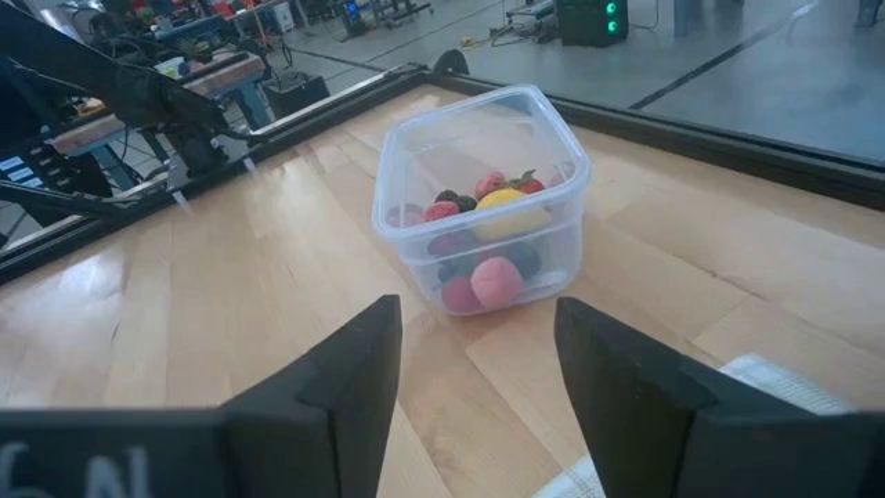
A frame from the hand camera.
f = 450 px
1. What lateral offset do the fingertips have to make up to be aligned with the box near (502, 133)?
right 3.9 centimetres
2. What's the left-right separation from the fingertips to the black frame rail?
right 24.6 centimetres
3. Tell me the distance from the camera to the black frame rail.
~29.3 centimetres
4. camera to the box near (502, 133) distance pls
~37.4 centimetres
